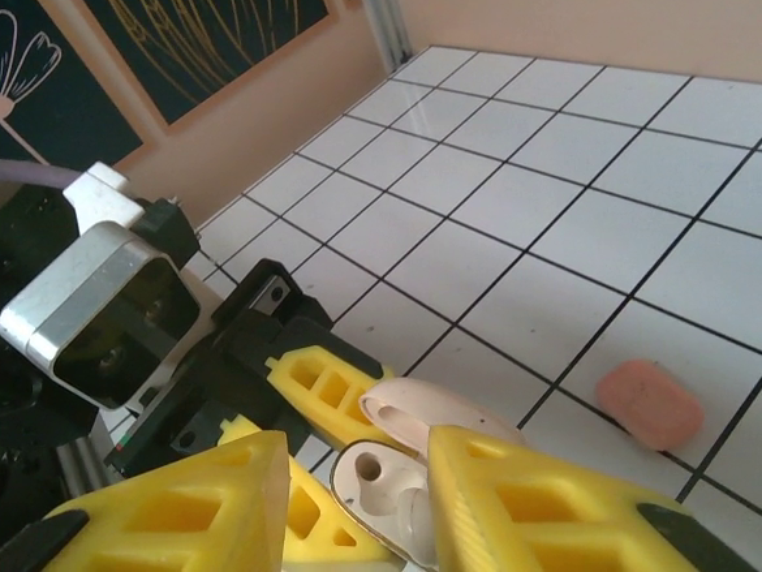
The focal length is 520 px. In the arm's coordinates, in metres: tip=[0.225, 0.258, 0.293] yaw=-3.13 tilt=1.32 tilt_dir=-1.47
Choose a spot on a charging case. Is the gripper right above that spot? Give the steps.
Charging case: pixel (378, 484)
Going straight down, the gripper lands at: (424, 550)
Error right in the image ≈ -0.011 m
Error up in the image ≈ 0.018 m
Image right, in the arm's axes = (cos(yaw), sin(yaw)) = (cos(-3.13), sin(-3.13)) = (-1.000, -0.012)
Image up, in the arm's axes = (-sin(yaw), cos(yaw)) = (0.012, -1.000)
Move = error right × image right + error up × image up = -0.011 × (-1.000, -0.012) + 0.018 × (0.012, -1.000) = (0.011, -0.018) m
Target = tip + move = (0.225, 0.258) + (0.011, -0.018) = (0.236, 0.240) m
Distance to move = √(0.011² + (-0.018)²) = 0.021 m
Lined up (within 0.02 m)? 0.021 ≥ 0.02, so no
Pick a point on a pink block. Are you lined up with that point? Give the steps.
Pink block: pixel (638, 395)
Going straight down, the gripper lands at: (424, 550)
Error right in the image ≈ 0.111 m
Error up in the image ≈ 0.148 m
Image right, in the arm's axes = (cos(yaw), sin(yaw)) = (cos(-3.13), sin(-3.13)) = (-1.000, -0.012)
Image up, in the arm's axes = (-sin(yaw), cos(yaw)) = (0.012, -1.000)
Move = error right × image right + error up × image up = 0.111 × (-1.000, -0.012) + 0.148 × (0.012, -1.000) = (-0.109, -0.149) m
Target = tip + move = (0.225, 0.258) + (-0.109, -0.149) = (0.116, 0.109) m
Distance to move = √((-0.109)² + (-0.149)²) = 0.185 m
Lined up (within 0.02 m)? 0.185 ≥ 0.02, so no
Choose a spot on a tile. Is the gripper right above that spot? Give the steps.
Tile: pixel (610, 239)
Going straight down, the gripper lands at: (424, 550)
Error right in the image ≈ 0.151 m
Error up in the image ≈ 0.307 m
Image right, in the arm's axes = (cos(yaw), sin(yaw)) = (cos(-3.13), sin(-3.13)) = (-1.000, -0.012)
Image up, in the arm's axes = (-sin(yaw), cos(yaw)) = (0.012, -1.000)
Move = error right × image right + error up × image up = 0.151 × (-1.000, -0.012) + 0.307 × (0.012, -1.000) = (-0.147, -0.309) m
Target = tip + move = (0.225, 0.258) + (-0.147, -0.309) = (0.078, -0.051) m
Distance to move = √((-0.147)² + (-0.309)²) = 0.342 m
Lined up (within 0.02 m)? 0.342 ≥ 0.02, so no
